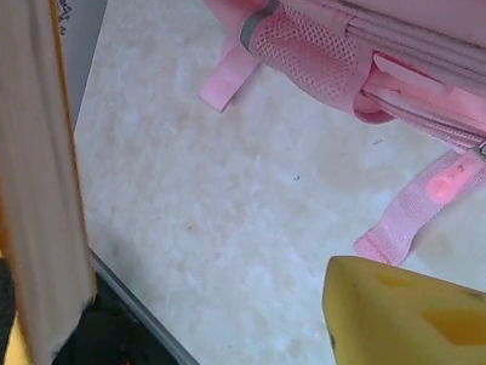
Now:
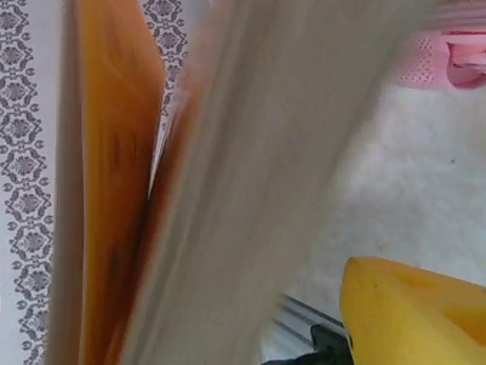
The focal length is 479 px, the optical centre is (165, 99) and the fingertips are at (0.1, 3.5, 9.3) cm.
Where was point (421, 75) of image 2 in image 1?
[328, 87]
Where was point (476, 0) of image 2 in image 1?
[437, 36]
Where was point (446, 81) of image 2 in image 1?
[349, 104]
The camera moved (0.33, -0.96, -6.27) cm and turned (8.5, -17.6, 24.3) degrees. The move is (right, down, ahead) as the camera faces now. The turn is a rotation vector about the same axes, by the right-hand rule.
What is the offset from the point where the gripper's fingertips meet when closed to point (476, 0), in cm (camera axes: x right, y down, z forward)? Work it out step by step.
In image 1: (437, 36)
Lens distortion: small
Without the rotation = (437, 36) rotated by (-8.5, 17.6, -24.3) degrees = (611, -66)
Disparity in x = 611 - 476 = 135 px
Pixels from centre = 611 - 165 = 446 px
Depth = (focal length × move right - pixels from centre × move ahead) / disparity = (479 × 0.33 - 446 × (-6.27)) / 135 = (158.07 - (-2796.42)) / 135 = 2954.49 / 135 = 21.9 cm
Right of the camera ≈ 14.5 cm
Down from the camera ≈ -4.6 cm
Offset = (right, down, depth) - fingertips = (14.5, -4.6, 21.9) - (0.1, 3.5, 9.3) = (14.4, -8.1, 12.6) cm
Between the fingers? no
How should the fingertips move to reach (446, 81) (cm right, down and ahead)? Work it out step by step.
In image 1: (349, 104)
Lens distortion: small
Without the rotation = (349, 104) rotated by (-8.5, 17.6, -24.3) degrees = (541, 55)
Disparity in x = 541 - 446 = 95 px
Pixels from centre = 541 - 165 = 376 px
Depth = (focal length × move right - pixels from centre × move ahead) / disparity = (479 × 0.33 - 376 × (-6.27)) / 95 = (158.07 - (-2357.52)) / 95 = 2515.59 / 95 = 26.5 cm
Right of the camera ≈ 15.8 cm
Down from the camera ≈ -1.0 cm
Offset = (right, down, depth) - fingertips = (15.8, -1.0, 26.5) - (0.1, 3.5, 9.3) = (15.7, -4.5, 17.2) cm
Between the fingers? no
